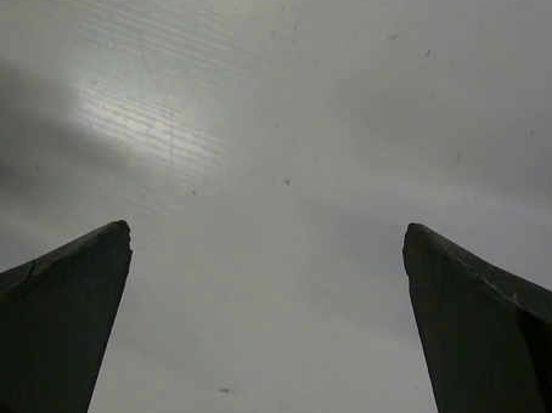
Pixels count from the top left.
- depth of the spot at <407, 159>: 265mm.
- Euclidean the spot at <539, 46>–the spot at <71, 309>: 243mm.
- farther target (the spot at <386, 261>, the spot at <71, 309>): The spot at <386, 261>.
- d(the spot at <89, 100>, the spot at <407, 159>): 193mm.
